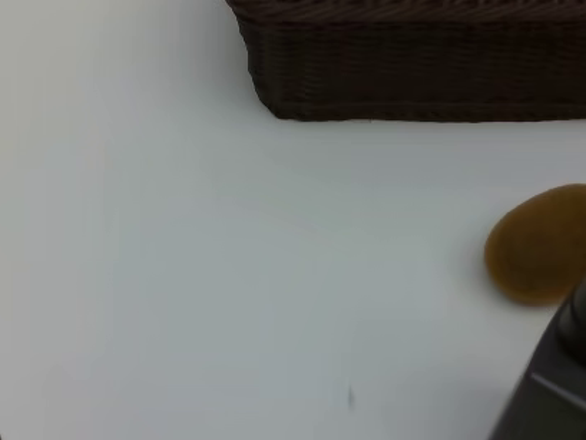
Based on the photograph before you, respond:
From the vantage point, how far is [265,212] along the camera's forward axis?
0.553 meters

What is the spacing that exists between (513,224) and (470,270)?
4.7cm

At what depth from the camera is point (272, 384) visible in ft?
1.534

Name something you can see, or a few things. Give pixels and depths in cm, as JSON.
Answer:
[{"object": "kiwi", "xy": [556, 242], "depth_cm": 48.5}, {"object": "dark basket", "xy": [446, 37], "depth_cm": 54.2}]

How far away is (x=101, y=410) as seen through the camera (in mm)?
449

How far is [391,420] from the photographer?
0.458m

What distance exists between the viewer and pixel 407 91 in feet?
1.943

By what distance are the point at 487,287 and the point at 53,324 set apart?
0.255 metres

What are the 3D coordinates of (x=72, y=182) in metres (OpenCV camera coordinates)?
(-0.143, -0.024, 0.560)

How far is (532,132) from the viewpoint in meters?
0.624

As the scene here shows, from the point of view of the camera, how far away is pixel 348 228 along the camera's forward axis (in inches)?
21.63

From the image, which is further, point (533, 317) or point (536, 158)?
point (536, 158)

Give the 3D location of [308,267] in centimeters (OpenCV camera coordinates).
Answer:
(1.0, 2.9, 52.5)

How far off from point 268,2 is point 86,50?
20.3 centimetres

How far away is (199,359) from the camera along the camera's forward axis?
475 mm

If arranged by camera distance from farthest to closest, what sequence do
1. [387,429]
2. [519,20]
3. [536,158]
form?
[536,158] → [519,20] → [387,429]

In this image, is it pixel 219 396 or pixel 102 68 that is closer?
pixel 219 396

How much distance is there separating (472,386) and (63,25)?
414mm
